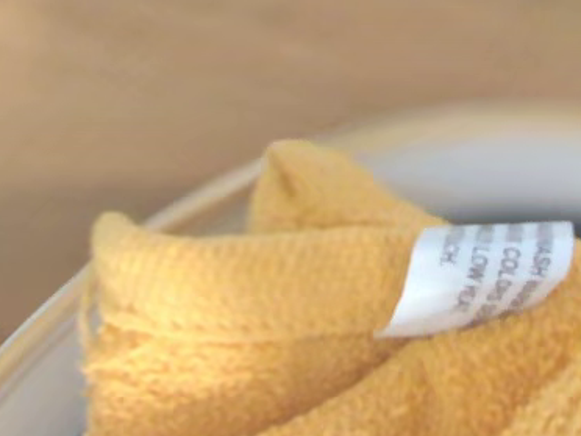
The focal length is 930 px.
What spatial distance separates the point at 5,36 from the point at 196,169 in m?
0.047

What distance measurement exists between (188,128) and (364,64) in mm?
41

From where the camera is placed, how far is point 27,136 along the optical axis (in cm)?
19.4

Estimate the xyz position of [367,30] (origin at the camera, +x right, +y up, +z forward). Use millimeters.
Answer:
(17, 40, 205)

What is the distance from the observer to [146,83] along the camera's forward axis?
197 millimetres

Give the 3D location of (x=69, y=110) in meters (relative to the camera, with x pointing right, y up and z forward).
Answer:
(-0.046, 0.022, 0.195)

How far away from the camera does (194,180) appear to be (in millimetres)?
198

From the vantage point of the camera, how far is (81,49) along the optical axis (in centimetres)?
19.6

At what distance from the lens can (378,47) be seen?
8.07 inches

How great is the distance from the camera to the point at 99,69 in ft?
0.644

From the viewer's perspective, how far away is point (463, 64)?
0.207 m

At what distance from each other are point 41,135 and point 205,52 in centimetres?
3.8

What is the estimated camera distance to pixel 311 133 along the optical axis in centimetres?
20.1

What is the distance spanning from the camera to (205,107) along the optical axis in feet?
0.652

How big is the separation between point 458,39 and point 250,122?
4.9cm

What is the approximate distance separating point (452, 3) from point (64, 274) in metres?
0.101

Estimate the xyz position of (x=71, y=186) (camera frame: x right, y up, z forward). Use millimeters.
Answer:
(-45, 6, 194)
